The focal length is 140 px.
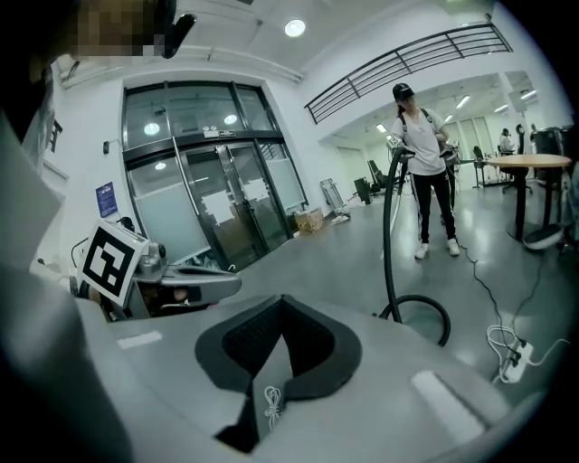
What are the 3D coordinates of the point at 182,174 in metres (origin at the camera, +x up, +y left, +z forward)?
(0.872, 1.715, 1.834)

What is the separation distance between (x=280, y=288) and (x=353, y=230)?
169.8cm

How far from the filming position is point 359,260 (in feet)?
4.845

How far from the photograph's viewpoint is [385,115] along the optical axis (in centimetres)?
260.3

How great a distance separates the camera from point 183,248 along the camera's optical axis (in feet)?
6.178

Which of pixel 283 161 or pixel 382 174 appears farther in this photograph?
pixel 382 174

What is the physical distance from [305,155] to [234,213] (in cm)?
231.9

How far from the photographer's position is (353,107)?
2549 mm

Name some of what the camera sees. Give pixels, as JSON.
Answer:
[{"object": "person", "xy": [423, 171]}]

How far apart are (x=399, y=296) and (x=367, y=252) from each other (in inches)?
30.97

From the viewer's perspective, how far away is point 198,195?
203.5 cm

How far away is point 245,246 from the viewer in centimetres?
252.9

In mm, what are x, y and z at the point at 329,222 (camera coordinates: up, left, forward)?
(132, -1058, 3313)

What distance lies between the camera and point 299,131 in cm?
325.1

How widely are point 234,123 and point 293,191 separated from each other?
215.4 cm

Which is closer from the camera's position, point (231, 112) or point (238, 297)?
point (238, 297)

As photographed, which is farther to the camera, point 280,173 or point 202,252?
point 280,173

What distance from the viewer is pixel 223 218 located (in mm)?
2303
